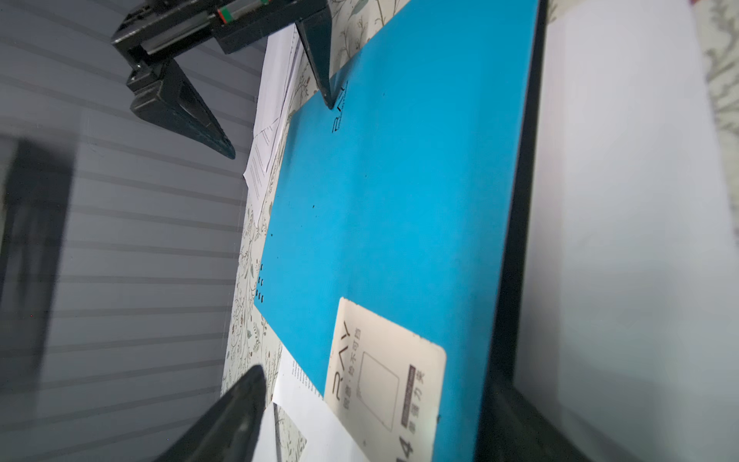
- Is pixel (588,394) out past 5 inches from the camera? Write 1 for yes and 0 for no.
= 0
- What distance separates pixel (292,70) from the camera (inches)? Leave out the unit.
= 15.0
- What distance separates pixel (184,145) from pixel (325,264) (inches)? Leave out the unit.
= 20.7
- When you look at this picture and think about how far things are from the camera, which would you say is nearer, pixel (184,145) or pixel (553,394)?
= pixel (553,394)
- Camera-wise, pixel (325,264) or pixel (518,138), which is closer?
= pixel (518,138)
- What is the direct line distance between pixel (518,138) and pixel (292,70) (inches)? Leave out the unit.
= 15.2
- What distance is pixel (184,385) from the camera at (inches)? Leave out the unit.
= 21.7
